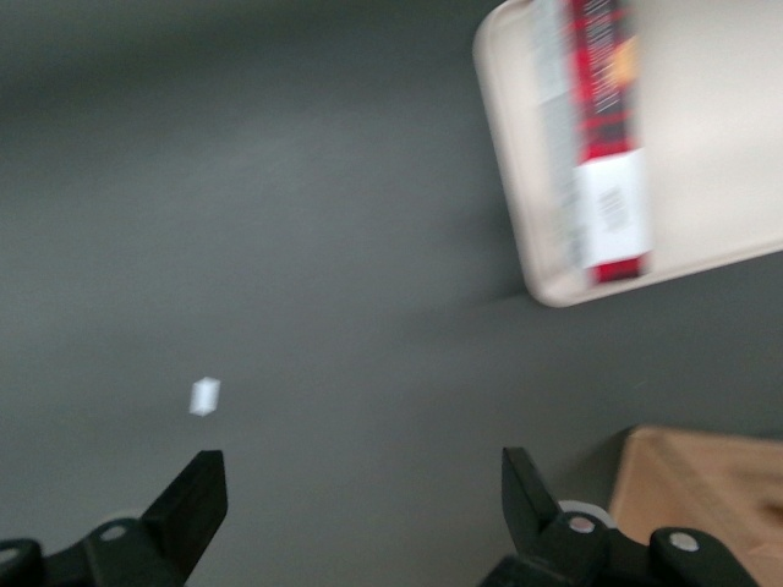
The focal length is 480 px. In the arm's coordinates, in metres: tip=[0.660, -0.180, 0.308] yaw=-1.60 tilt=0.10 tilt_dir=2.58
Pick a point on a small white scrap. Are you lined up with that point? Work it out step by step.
Small white scrap: at (203, 394)
Spot straight below the gripper: (395, 277)
Error right in the picture ≈ -0.202 m
Error up in the picture ≈ -0.125 m
Picture right, in the arm's axes = (cos(yaw), sin(yaw)) = (cos(-1.60), sin(-1.60)) = (-0.029, -1.000)
Picture up, in the arm's axes = (-sin(yaw), cos(yaw)) = (1.000, -0.029)
Move = error right × picture right + error up × picture up = -0.202 × (-0.029, -1.000) + (-0.125) × (1.000, -0.029) = (-0.119, 0.206) m
Target = tip + move = (0.660, -0.180) + (-0.119, 0.206) = (0.541, 0.026) m
Length of the move = √((-0.119)² + 0.206²) = 0.238 m
Lined up (within 0.02 m)? 0.238 ≥ 0.02, so no
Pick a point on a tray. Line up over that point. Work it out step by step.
Tray: at (520, 185)
Spot straight below the gripper: (395, 277)
Error right in the picture ≈ 0.112 m
Error up in the picture ≈ 0.084 m
Picture right, in the arm's axes = (cos(yaw), sin(yaw)) = (cos(-1.60), sin(-1.60)) = (-0.029, -1.000)
Picture up, in the arm's axes = (-sin(yaw), cos(yaw)) = (1.000, -0.029)
Move = error right × picture right + error up × picture up = 0.112 × (-0.029, -1.000) + 0.084 × (1.000, -0.029) = (0.081, -0.114) m
Target = tip + move = (0.660, -0.180) + (0.081, -0.114) = (0.741, -0.294) m
Length of the move = √(0.081² + (-0.114)²) = 0.140 m
Lined up to begin with (within 0.02 m)? 0.140 ≥ 0.02, so no
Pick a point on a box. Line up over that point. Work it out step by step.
Box: at (609, 136)
Spot straight below the gripper: (395, 277)
Error right in the picture ≈ 0.151 m
Error up in the picture ≈ 0.118 m
Picture right, in the arm's axes = (cos(yaw), sin(yaw)) = (cos(-1.60), sin(-1.60)) = (-0.029, -1.000)
Picture up, in the arm's axes = (-sin(yaw), cos(yaw)) = (1.000, -0.029)
Move = error right × picture right + error up × picture up = 0.151 × (-0.029, -1.000) + 0.118 × (1.000, -0.029) = (0.114, -0.154) m
Target = tip + move = (0.660, -0.180) + (0.114, -0.154) = (0.774, -0.334) m
Length of the move = √(0.114² + (-0.154)²) = 0.192 m
Lined up to begin with (within 0.02 m)? 0.192 ≥ 0.02, so no
